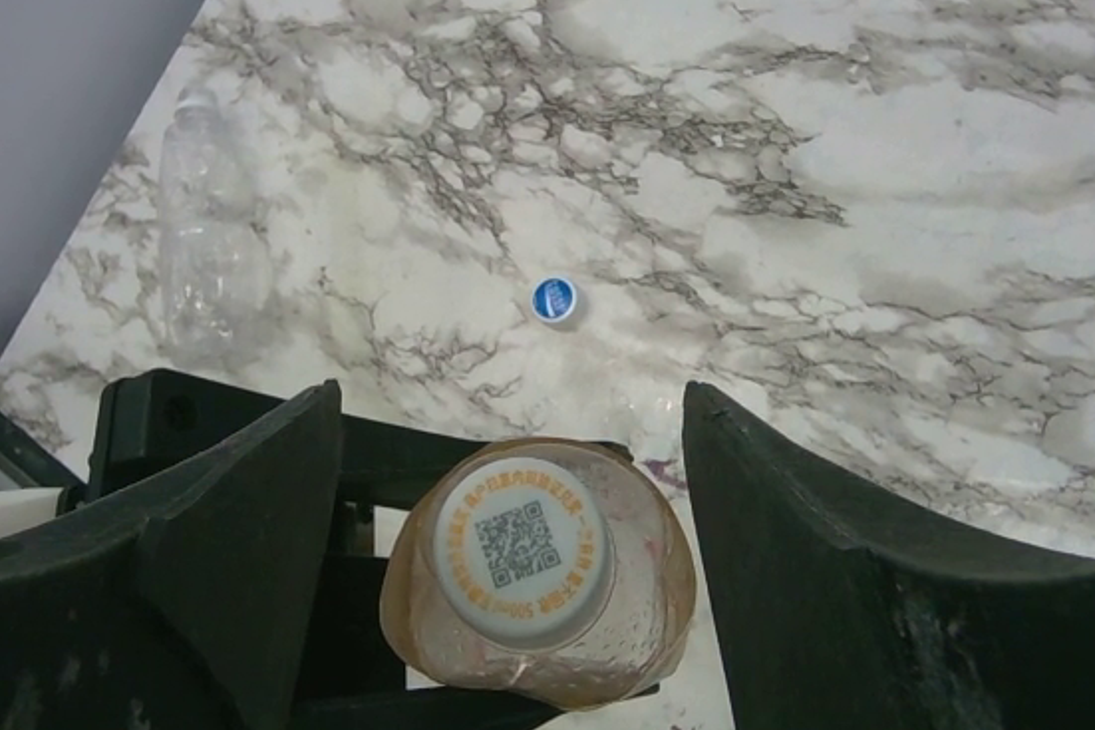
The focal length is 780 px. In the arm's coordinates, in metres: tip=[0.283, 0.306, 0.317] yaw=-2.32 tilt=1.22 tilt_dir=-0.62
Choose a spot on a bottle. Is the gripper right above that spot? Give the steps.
Bottle: at (539, 581)
Going straight down, the gripper lands at: (560, 432)
Offset right in the picture ~ 0.010 m, ignoring height (the point only appears left of the landing spot because of the viewpoint)
Offset up in the picture ~ -0.032 m
Picture right, in the arm's axes = (cos(yaw), sin(yaw)) = (cos(-2.32), sin(-2.32)) = (-0.681, -0.732)
Picture up, in the arm's axes = (-sin(yaw), cos(yaw)) = (0.732, -0.681)
Move = offset right * picture right + offset up * picture up = 0.010 * (-0.681, -0.732) + (-0.032) * (0.732, -0.681) = (-0.030, 0.014) m
Goal = tip + move = (0.283, 0.306) + (-0.030, 0.014) = (0.253, 0.320) m
Length of the move = sqrt((-0.030)**2 + 0.014**2) = 0.033 m
Lined up (within 0.02 m)? 0.033 >= 0.02, so no
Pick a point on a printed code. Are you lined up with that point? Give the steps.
Printed code: at (517, 546)
Going straight down, the gripper lands at: (560, 432)
Offset right in the picture ~ 0.007 m, ignoring height (the point only appears left of the landing spot because of the viewpoint)
Offset up in the picture ~ -0.026 m
Picture right, in the arm's axes = (cos(yaw), sin(yaw)) = (cos(-2.32), sin(-2.32)) = (-0.681, -0.732)
Picture up, in the arm's axes = (-sin(yaw), cos(yaw)) = (0.732, -0.681)
Move = offset right * picture right + offset up * picture up = 0.007 * (-0.681, -0.732) + (-0.026) * (0.732, -0.681) = (-0.024, 0.013) m
Goal = tip + move = (0.283, 0.306) + (-0.024, 0.013) = (0.259, 0.319) m
Length of the move = sqrt((-0.024)**2 + 0.013**2) = 0.027 m
Lined up (within 0.02 m)? 0.027 >= 0.02, so no
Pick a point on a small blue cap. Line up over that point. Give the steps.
Small blue cap: at (557, 293)
Going straight down, the gripper lands at: (560, 432)
Offset right in the picture ~ -0.081 m
Offset up in the picture ~ 0.125 m
Picture right, in the arm's axes = (cos(yaw), sin(yaw)) = (cos(-2.32), sin(-2.32)) = (-0.681, -0.732)
Picture up, in the arm's axes = (-sin(yaw), cos(yaw)) = (0.732, -0.681)
Move = offset right * picture right + offset up * picture up = -0.081 * (-0.681, -0.732) + 0.125 * (0.732, -0.681) = (0.147, -0.026) m
Goal = tip + move = (0.283, 0.306) + (0.147, -0.026) = (0.430, 0.280) m
Length of the move = sqrt(0.147**2 + (-0.026)**2) = 0.149 m
Lined up before moving (within 0.02 m)? 0.149 >= 0.02, so no
